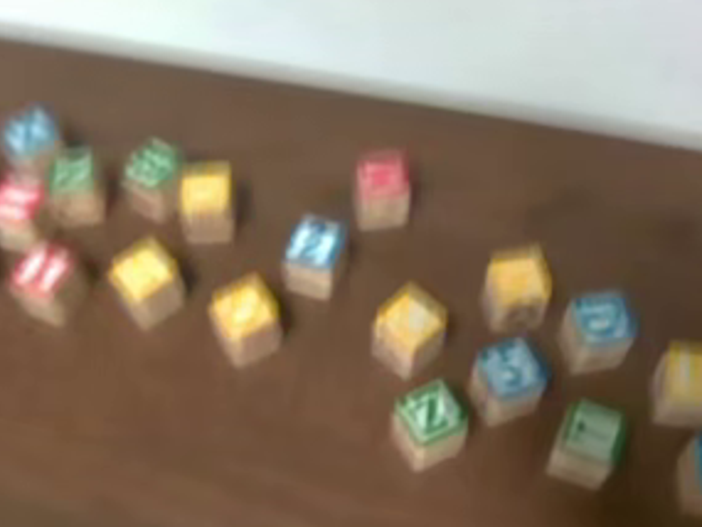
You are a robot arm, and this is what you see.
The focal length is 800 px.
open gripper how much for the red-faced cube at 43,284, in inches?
My estimate is 1.6 in.
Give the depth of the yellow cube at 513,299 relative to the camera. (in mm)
Close to 464 mm.
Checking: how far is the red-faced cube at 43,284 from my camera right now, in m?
Roughly 0.470 m from the viewpoint.
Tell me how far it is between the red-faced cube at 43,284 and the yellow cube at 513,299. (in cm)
Somewhere around 27.6 cm.
